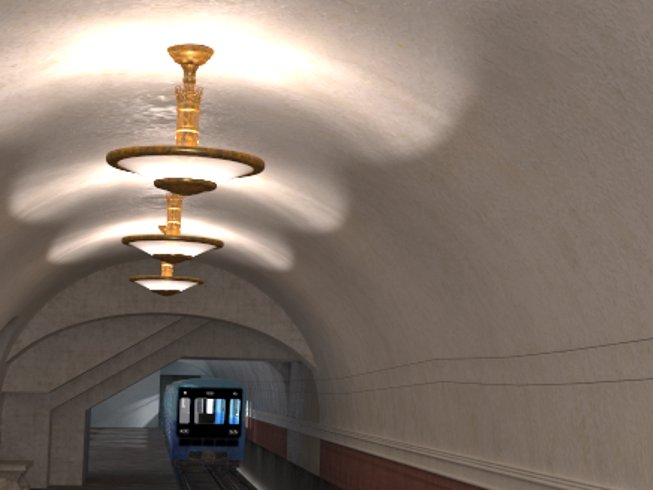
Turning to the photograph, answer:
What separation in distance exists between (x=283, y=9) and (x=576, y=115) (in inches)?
72.2

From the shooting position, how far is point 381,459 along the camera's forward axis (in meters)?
17.4

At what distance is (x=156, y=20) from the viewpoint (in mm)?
7959

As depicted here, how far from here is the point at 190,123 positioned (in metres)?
8.55

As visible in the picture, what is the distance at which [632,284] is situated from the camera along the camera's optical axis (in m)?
7.61

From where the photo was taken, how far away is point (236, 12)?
25.5ft

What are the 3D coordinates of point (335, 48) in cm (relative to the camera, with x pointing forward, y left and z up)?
(808, -6, 119)

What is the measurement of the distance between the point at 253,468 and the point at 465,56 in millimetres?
33550

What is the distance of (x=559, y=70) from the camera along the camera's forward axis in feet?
21.5

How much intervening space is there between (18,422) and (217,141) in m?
13.5

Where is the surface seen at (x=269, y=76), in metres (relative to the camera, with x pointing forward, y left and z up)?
(9.17, 0.39, 1.16)

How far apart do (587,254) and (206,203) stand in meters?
8.30

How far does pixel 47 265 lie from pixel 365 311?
482 centimetres

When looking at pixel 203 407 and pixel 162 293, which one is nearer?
pixel 162 293

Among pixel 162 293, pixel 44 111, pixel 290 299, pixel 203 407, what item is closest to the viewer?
pixel 44 111

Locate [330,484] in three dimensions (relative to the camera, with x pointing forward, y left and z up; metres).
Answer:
(22.88, -0.08, -4.14)

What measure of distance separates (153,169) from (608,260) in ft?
9.40

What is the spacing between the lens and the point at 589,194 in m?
7.48

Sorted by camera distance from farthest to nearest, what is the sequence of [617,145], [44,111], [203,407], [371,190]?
[203,407]
[371,190]
[44,111]
[617,145]

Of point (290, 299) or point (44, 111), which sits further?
point (290, 299)

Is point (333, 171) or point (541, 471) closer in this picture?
point (541, 471)

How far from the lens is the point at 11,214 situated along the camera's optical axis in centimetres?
1315

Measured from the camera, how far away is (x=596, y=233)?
774 cm
